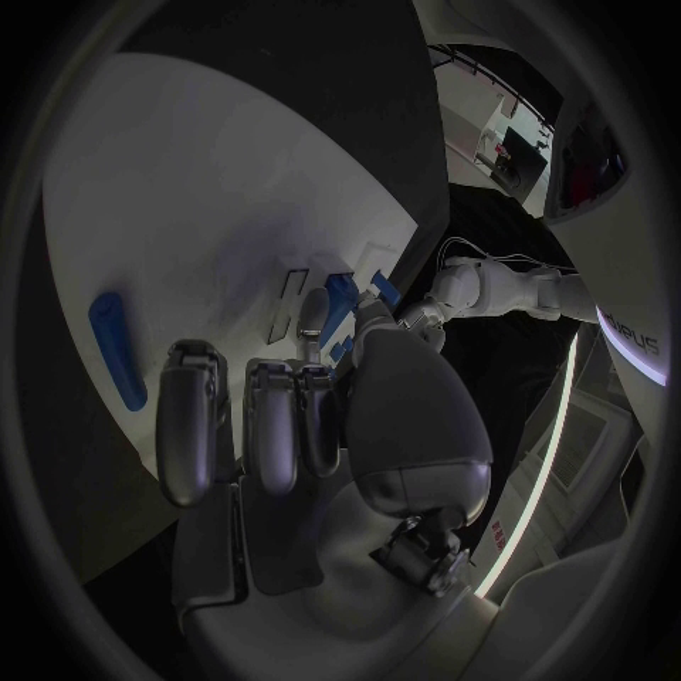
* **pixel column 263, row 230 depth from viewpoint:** 9 cm
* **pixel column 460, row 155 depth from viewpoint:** 100 cm
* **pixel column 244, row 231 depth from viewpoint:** 8 cm
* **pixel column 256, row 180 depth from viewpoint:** 7 cm
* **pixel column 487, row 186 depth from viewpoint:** 97 cm
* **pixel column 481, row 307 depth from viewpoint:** 35 cm
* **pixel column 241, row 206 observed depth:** 7 cm
